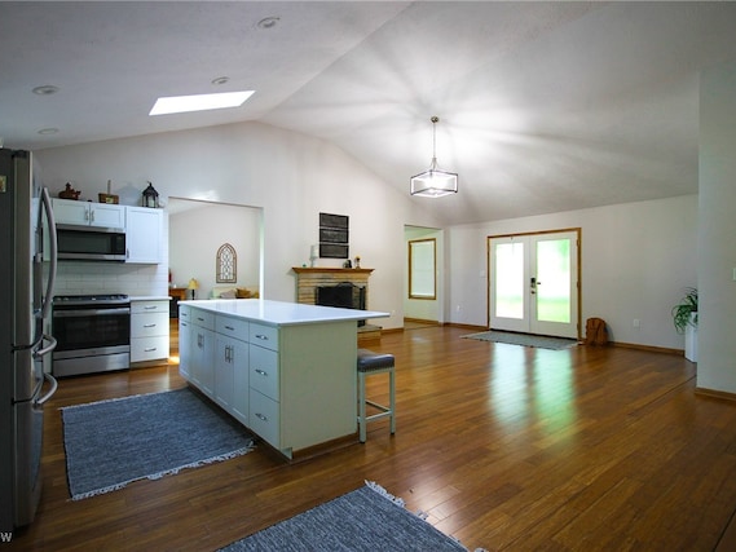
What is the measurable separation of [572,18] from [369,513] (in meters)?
4.15

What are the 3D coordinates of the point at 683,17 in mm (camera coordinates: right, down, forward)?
(2583, -2122, 3252)

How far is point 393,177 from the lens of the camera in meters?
7.43

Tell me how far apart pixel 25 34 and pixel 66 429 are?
2.56 meters

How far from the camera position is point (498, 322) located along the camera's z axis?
794 centimetres

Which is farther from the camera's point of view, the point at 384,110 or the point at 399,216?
the point at 399,216

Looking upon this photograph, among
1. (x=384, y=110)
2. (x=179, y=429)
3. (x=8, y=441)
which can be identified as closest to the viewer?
(x=8, y=441)

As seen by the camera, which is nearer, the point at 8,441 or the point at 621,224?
the point at 8,441

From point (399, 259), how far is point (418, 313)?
215 cm

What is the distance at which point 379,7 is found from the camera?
9.86 ft

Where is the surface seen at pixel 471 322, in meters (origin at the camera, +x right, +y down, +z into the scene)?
(2.24, 1.02, 8.47)

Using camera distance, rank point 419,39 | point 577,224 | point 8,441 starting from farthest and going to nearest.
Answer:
point 577,224 → point 419,39 → point 8,441

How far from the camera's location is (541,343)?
6.58 m

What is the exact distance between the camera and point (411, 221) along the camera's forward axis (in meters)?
8.12

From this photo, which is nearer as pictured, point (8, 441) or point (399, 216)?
point (8, 441)

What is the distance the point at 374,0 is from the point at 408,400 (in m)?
3.27

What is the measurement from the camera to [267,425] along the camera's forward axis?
236 centimetres

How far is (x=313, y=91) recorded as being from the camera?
4950mm

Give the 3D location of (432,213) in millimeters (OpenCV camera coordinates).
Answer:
(1395, -1352, 8432)

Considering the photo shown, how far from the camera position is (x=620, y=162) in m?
5.33

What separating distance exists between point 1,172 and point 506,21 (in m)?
3.78

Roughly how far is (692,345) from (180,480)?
244 inches

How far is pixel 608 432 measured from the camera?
2861 mm
